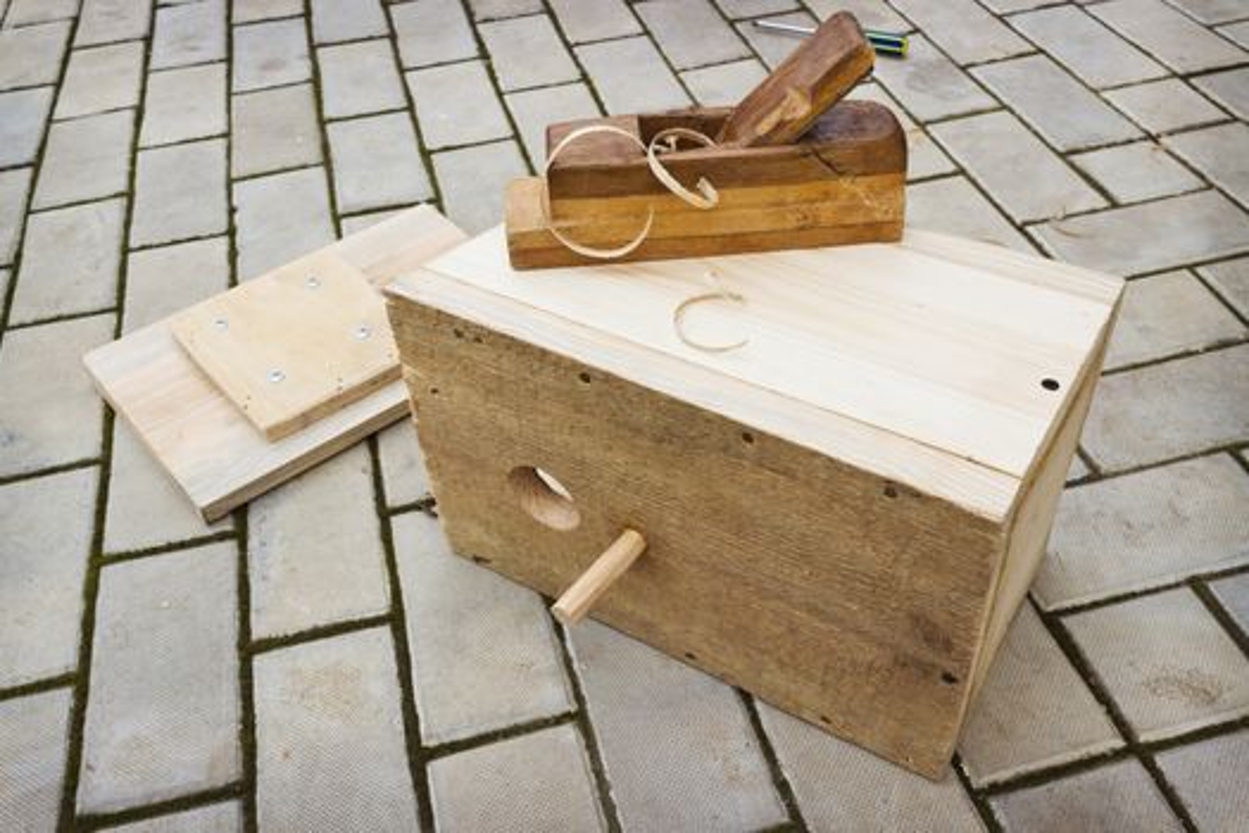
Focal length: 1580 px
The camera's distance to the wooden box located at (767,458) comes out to 31 inches.
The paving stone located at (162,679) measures 4 inches across.
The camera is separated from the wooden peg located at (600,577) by 34 inches.
